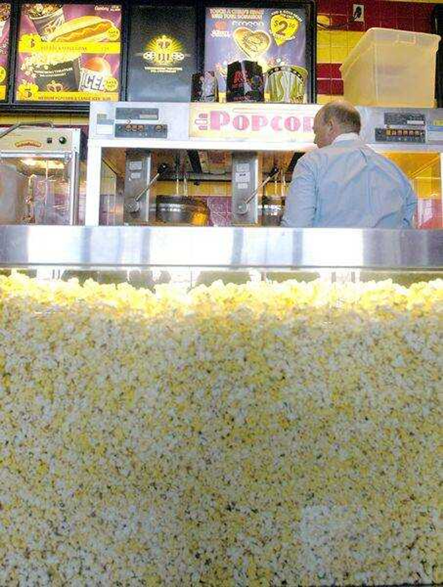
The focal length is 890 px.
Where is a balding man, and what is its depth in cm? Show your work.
Position in the image: (347, 179)
Endpoints: (314, 119), (391, 227)
Size in the image = √((391 − 314)² + (227 − 119)²) = 133 px
Actual size ≈ 55.6 cm
Distance = focal length × actual size / size in the image = 890 × 55.6 / 133 = 372.1 cm
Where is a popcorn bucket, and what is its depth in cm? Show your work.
Position in the image: (244, 82)
Endpoints: (242, 61), (247, 101)
Size in the image = √((247 − 242)² + (101 − 61)²) = 40 px
Actual size ≈ 21.1 cm
Distance = focal length × actual size / size in the image = 890 × 21.1 / 40 = 469.5 cm
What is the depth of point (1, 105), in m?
5.207
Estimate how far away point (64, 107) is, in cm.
523.2
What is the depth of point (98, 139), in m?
4.541
